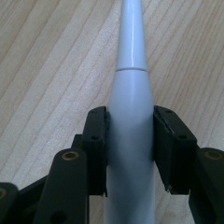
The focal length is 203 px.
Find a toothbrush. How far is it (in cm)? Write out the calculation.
Position in the image: (130, 135)
Edges: (109, 112), (152, 112)
Apparent size = 152 - 109 = 43 px
True size: about 1.9 cm
Depth = focal length * true size / apparent size = 203 * 1.9 / 43 = 9.0 cm
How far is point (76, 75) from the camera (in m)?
0.114
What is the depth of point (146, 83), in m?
0.092
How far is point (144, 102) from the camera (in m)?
0.091
